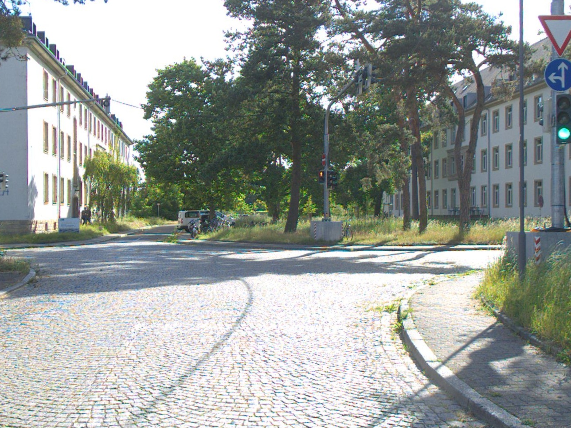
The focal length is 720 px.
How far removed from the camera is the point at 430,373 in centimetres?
733

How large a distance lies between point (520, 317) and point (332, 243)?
25047 millimetres

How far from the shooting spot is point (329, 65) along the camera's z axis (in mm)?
36292

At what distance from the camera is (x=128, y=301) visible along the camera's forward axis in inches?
486

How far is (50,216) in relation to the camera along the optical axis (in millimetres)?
50992

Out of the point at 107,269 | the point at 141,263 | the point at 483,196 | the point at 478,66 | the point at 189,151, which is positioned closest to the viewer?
the point at 107,269

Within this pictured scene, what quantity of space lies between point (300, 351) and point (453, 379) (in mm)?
1990

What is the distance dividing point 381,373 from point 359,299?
20.0ft

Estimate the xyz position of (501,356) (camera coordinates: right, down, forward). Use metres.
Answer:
(2.23, 1.41, 7.59)

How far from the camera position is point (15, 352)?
797 cm

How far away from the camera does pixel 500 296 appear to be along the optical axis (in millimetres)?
11538

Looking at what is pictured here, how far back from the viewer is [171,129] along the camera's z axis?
170 ft

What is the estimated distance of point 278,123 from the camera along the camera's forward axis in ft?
129

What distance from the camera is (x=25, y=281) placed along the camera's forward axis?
52.5 feet

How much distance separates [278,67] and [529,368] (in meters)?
33.5

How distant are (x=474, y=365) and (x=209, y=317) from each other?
4.48 meters

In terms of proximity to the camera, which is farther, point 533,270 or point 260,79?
point 260,79

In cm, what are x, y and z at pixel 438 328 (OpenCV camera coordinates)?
(196, 141, 935)

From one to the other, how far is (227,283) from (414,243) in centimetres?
1969

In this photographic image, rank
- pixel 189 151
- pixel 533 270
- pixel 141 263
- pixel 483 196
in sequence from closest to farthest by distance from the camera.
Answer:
pixel 533 270, pixel 141 263, pixel 189 151, pixel 483 196

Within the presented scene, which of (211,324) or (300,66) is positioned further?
(300,66)

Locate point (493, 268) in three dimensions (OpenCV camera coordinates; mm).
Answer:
(3904, 975, 13802)

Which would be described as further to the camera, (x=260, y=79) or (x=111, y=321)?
(x=260, y=79)
